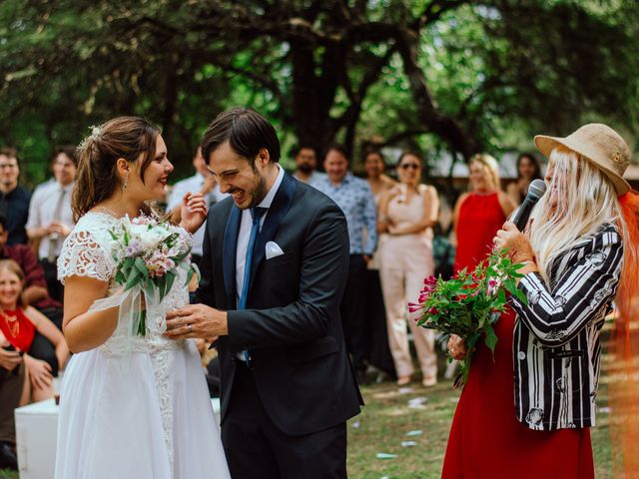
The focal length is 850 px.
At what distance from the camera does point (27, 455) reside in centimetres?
536

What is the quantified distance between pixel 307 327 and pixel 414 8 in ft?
30.6

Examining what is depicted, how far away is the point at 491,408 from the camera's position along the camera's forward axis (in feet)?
11.1

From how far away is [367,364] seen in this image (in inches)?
385

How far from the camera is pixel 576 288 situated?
3.08 metres

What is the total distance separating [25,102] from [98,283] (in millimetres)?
7570

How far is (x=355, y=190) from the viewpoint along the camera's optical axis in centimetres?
910

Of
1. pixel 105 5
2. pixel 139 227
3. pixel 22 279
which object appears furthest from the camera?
pixel 105 5

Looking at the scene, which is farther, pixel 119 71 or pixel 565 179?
pixel 119 71

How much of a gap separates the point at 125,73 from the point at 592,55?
641 cm

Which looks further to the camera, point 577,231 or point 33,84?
point 33,84

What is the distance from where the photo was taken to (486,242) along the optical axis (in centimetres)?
845

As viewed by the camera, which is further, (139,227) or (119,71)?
(119,71)

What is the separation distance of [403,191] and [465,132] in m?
2.40

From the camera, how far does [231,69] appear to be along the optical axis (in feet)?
38.7

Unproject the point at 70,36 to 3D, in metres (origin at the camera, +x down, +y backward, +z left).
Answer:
(-2.18, -9.14, 2.67)

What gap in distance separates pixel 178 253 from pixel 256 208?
17.6 inches

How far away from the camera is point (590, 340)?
3281mm

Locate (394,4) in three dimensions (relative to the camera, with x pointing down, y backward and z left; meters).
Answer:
(-2.92, -10.59, -0.94)

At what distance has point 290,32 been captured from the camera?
10.0 meters

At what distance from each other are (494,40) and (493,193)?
545 centimetres

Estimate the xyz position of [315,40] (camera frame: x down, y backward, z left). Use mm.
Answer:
(-2434, -10406, 55)

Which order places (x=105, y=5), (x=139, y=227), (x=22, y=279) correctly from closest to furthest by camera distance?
1. (x=139, y=227)
2. (x=22, y=279)
3. (x=105, y=5)
